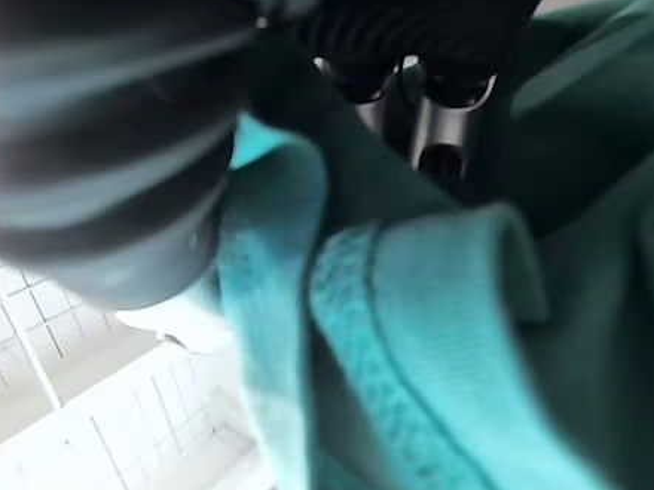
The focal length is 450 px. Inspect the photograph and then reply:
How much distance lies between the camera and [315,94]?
7.9 centimetres

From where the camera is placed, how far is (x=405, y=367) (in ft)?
0.182

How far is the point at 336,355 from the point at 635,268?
0.145 ft

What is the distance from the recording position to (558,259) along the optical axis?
0.071 meters

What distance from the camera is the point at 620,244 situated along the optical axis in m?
0.069

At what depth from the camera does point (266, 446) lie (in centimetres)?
6.7

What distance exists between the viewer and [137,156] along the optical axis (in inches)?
1.99

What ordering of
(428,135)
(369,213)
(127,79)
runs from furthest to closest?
(428,135), (369,213), (127,79)

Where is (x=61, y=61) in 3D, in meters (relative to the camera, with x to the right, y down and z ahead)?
(-0.026, -0.018, 0.042)

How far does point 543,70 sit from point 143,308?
4.53 inches

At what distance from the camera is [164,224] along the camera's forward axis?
59 mm

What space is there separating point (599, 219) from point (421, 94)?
4.2cm

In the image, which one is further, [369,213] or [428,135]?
[428,135]

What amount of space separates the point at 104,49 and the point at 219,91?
17 millimetres

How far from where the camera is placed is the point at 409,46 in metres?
0.080

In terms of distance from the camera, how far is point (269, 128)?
0.073 m

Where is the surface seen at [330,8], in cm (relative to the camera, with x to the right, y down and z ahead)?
(0.0, -3.7, 7.2)

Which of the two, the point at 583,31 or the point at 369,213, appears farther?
the point at 583,31

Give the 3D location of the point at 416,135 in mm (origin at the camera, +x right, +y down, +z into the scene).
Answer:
(19, -24, 101)

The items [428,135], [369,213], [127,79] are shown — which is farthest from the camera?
[428,135]

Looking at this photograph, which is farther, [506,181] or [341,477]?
[506,181]

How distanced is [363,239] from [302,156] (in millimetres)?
18

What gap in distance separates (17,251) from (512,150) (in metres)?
0.109
